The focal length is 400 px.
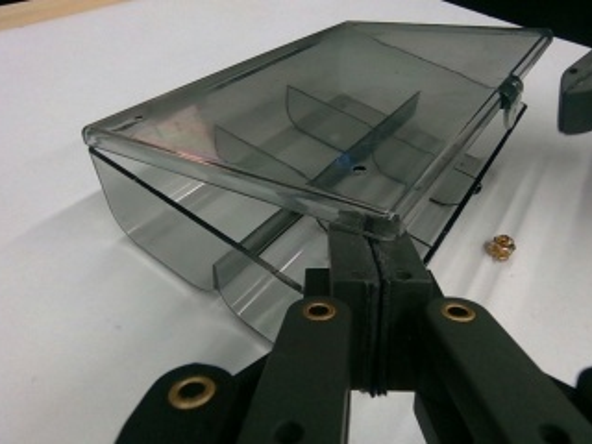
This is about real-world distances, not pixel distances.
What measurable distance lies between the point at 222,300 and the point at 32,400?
0.068 m

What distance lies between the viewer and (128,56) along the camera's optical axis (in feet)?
0.977

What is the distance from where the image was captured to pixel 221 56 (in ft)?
1.027

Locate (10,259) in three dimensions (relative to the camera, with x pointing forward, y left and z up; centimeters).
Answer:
(17.0, 11.4, -1.5)

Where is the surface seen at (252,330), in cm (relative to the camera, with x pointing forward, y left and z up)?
(15.7, 1.6, -4.2)

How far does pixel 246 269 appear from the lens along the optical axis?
0.120 m

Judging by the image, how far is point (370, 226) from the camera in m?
0.095

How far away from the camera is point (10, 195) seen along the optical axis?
0.636 feet

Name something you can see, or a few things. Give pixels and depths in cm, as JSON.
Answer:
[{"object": "small brass nut", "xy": [498, 246], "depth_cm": 18.9}]

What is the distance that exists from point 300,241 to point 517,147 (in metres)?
0.179

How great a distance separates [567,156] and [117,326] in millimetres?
290

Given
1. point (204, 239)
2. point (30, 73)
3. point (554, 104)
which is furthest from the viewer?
point (554, 104)

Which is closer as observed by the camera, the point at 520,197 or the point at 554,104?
the point at 520,197

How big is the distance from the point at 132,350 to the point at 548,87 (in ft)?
1.240

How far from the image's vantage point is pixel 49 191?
19.8 cm

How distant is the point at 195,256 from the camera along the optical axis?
0.149m

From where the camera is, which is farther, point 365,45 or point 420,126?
point 365,45

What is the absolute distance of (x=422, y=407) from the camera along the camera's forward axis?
2.85 inches
